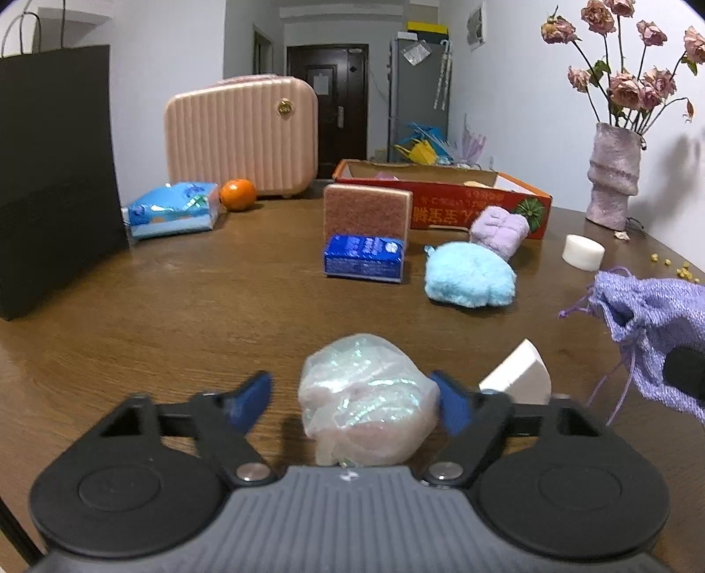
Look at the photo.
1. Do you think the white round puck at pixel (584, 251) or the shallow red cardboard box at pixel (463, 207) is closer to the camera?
white round puck
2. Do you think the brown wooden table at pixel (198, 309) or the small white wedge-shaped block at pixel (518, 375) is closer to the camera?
small white wedge-shaped block
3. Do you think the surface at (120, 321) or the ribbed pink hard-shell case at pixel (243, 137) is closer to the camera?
surface at (120, 321)
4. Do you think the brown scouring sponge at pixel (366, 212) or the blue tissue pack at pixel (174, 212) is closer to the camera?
brown scouring sponge
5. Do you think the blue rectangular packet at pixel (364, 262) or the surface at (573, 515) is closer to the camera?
surface at (573, 515)
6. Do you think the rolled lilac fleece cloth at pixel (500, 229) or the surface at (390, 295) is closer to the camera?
surface at (390, 295)
